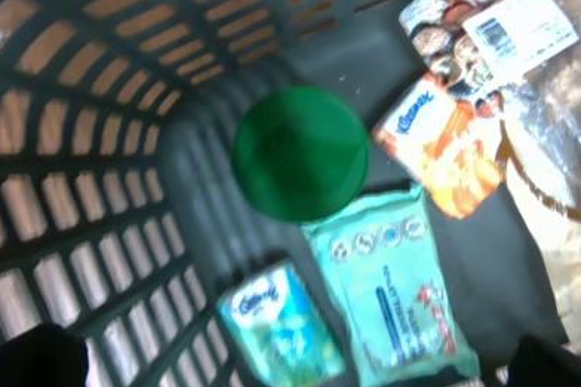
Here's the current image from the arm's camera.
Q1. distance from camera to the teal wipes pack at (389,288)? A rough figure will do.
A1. About 29 centimeters

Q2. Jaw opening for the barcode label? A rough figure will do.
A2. About 5 centimeters

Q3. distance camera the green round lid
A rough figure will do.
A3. About 23 centimeters

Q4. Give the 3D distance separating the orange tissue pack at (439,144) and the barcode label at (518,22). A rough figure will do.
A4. About 8 centimeters

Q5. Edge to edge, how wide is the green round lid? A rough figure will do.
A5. About 6 centimeters

